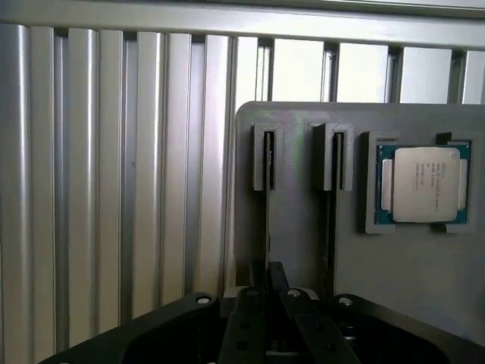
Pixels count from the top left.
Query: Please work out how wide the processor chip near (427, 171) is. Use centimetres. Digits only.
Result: 3.8
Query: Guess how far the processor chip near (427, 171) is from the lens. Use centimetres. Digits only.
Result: 16.3
